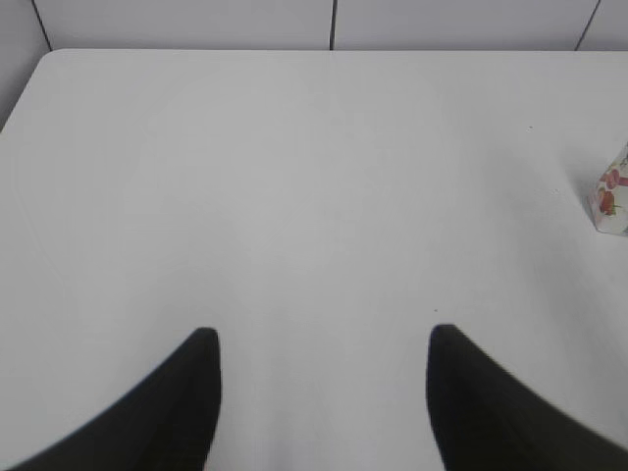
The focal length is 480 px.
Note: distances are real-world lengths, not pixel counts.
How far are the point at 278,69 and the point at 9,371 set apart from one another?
0.404 meters

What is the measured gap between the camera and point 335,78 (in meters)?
0.562

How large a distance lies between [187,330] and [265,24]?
0.391 meters

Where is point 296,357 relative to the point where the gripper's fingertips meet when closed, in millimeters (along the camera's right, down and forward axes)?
(-16, 60, 209)

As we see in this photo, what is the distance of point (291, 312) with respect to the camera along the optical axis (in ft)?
1.151

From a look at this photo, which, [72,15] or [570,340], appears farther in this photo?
[72,15]

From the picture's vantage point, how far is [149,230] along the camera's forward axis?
0.394 meters

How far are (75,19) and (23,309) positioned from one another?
366mm

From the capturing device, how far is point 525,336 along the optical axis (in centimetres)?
35.1

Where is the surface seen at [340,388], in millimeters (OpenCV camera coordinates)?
(16, 110, 319)

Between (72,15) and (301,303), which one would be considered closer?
(301,303)

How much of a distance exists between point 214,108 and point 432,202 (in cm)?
24.6

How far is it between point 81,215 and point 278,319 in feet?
0.625

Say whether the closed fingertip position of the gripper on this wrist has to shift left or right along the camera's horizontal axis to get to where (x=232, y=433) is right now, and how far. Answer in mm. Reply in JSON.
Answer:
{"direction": "left", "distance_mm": 53}

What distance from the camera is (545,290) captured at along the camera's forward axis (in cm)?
37.7

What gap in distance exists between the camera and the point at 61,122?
480 mm

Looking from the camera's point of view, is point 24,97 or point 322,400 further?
point 24,97

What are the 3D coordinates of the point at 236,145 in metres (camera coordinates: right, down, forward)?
(-0.078, -0.074, 0.469)

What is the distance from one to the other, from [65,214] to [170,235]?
0.299ft

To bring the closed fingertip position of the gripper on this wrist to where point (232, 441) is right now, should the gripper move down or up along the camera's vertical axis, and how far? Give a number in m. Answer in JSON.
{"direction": "down", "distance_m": 0.099}

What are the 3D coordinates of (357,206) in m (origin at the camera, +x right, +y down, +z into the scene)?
(0.036, -0.013, 0.424)

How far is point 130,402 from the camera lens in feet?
0.277

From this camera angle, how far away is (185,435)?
0.305 feet

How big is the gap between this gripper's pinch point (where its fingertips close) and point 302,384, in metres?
0.212

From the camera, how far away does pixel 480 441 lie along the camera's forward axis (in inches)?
3.43
